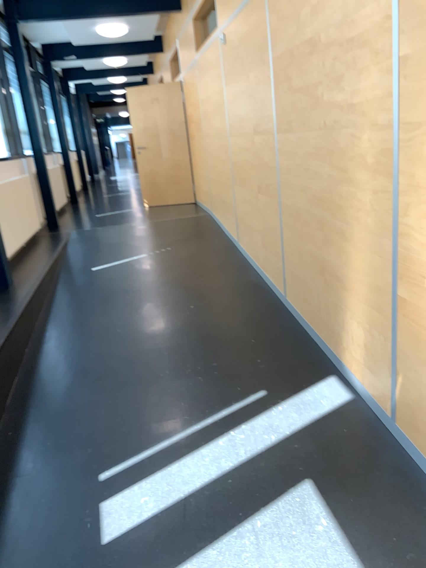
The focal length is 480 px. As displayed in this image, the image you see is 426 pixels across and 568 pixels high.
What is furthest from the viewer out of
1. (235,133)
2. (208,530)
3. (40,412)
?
(235,133)

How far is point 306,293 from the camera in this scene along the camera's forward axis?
331cm

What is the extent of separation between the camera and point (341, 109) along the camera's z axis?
2385 mm

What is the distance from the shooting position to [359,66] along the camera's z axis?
216 cm

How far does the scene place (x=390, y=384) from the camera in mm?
2279

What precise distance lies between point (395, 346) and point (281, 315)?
1.56m

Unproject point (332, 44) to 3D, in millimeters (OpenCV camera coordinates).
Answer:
(607, -1172, 2389)

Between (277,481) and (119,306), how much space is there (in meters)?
2.37

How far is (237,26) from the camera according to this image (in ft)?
13.1

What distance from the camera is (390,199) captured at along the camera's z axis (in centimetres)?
206

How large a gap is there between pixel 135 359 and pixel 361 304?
5.18 ft

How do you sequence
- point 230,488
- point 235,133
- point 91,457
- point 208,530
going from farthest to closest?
point 235,133, point 91,457, point 230,488, point 208,530

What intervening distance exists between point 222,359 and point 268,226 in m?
1.30

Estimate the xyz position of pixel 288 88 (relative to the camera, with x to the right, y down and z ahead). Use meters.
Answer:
(0.49, -1.22, 3.08)

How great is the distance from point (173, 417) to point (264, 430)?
515 mm

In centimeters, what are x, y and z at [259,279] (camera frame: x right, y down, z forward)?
(45, 2, 447)

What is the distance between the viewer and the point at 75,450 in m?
2.45

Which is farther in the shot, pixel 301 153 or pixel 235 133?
pixel 235 133

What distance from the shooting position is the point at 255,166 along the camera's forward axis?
4117 millimetres

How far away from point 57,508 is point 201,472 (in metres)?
0.66

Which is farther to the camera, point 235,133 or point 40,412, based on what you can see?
point 235,133

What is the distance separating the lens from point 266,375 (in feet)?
9.69

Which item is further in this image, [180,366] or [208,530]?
[180,366]
